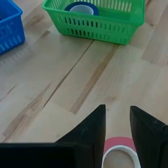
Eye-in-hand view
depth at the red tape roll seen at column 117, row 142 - 16.8cm
